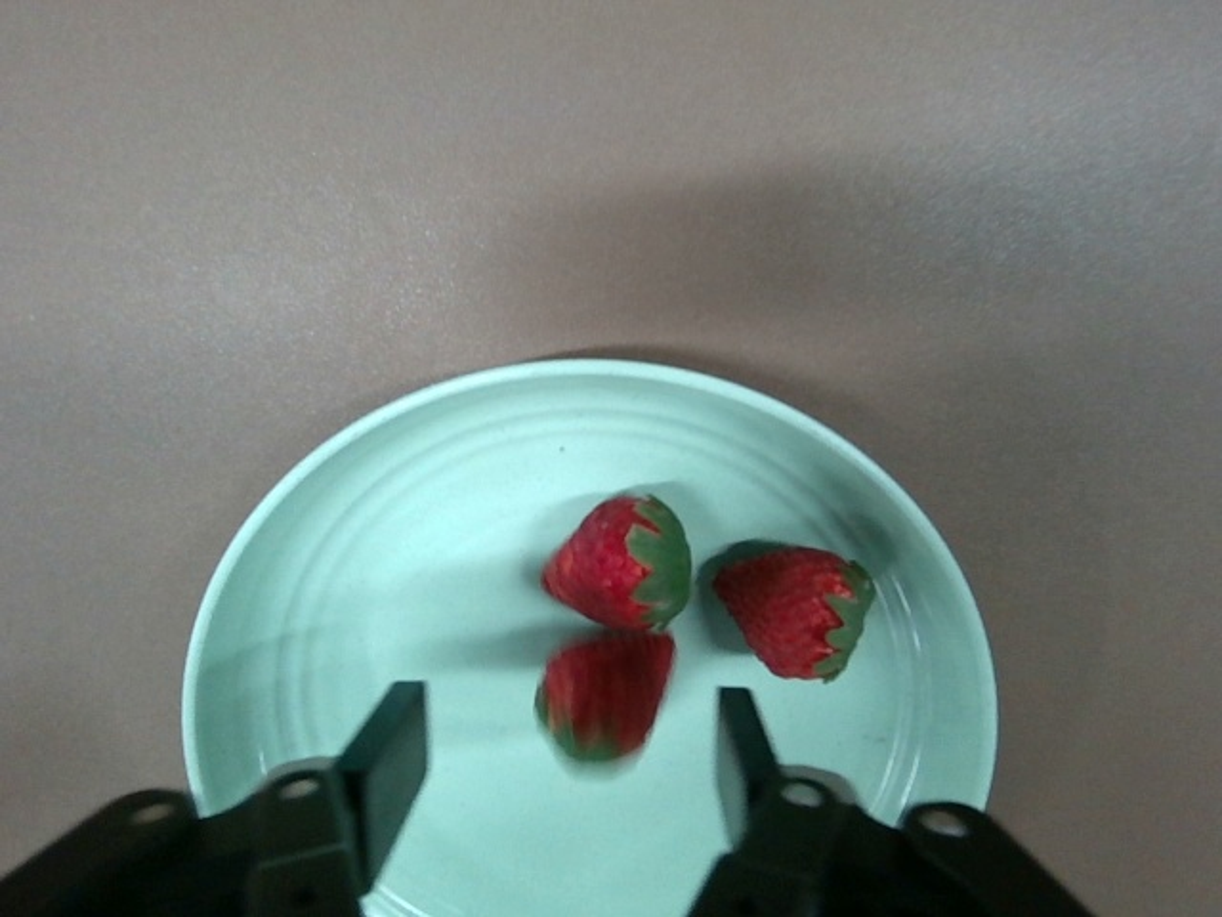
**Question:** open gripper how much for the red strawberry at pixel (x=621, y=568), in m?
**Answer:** 0.029 m.

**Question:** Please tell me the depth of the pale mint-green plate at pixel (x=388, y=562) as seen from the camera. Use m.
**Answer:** 0.192 m.

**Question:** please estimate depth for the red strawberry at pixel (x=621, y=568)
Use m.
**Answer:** 0.161 m.

